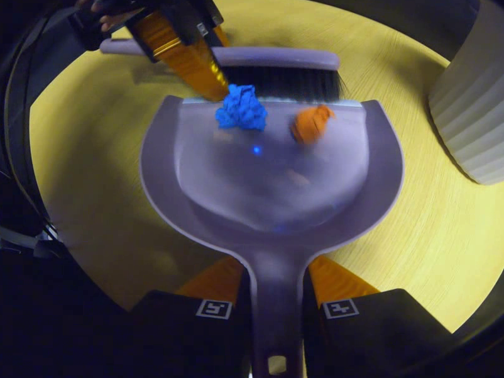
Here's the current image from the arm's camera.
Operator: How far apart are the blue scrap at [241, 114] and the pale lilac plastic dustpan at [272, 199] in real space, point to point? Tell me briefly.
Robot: Approximately 0.088 metres.
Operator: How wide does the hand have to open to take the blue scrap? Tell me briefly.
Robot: Roughly 0.039 metres.
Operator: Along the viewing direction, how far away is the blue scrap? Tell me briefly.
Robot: 0.171 metres from the camera.
